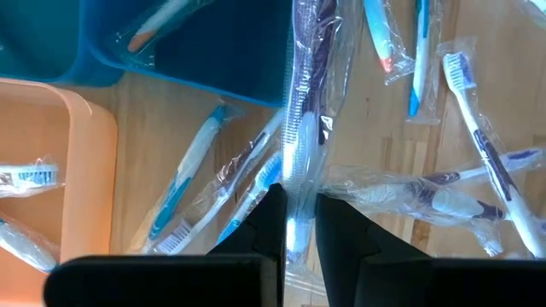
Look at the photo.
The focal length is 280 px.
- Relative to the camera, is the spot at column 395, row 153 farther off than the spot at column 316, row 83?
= Yes
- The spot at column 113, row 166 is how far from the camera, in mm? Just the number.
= 221
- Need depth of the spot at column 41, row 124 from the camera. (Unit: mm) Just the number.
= 216
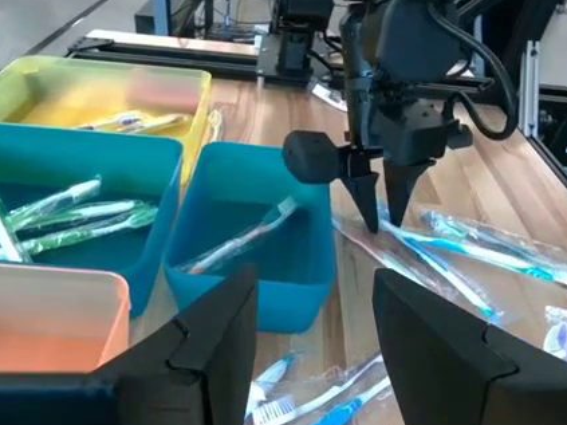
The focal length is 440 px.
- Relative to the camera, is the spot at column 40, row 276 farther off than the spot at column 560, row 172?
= No
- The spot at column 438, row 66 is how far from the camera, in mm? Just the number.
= 327
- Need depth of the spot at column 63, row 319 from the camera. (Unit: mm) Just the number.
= 323
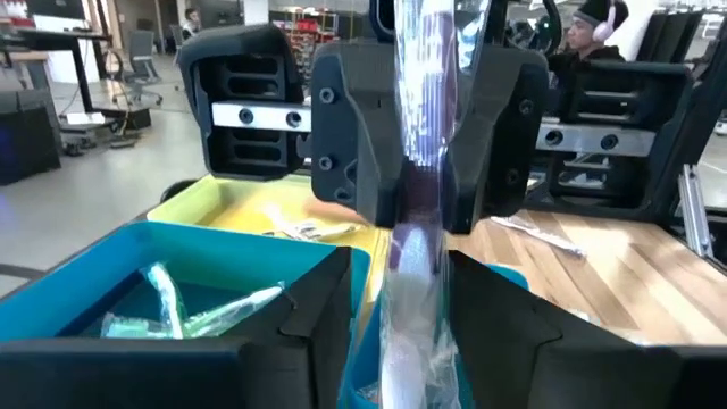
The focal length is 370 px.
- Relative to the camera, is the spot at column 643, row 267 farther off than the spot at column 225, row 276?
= Yes
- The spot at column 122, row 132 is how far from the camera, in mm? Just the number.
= 3824
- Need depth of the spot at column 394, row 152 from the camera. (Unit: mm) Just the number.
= 90
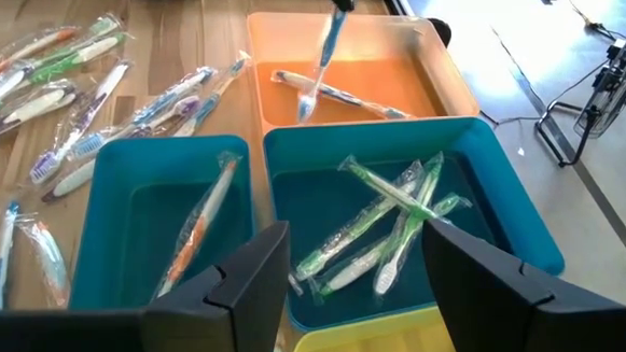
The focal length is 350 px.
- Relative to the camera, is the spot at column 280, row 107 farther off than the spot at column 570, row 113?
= No
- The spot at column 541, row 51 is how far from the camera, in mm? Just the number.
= 2085
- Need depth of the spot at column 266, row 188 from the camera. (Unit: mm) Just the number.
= 365
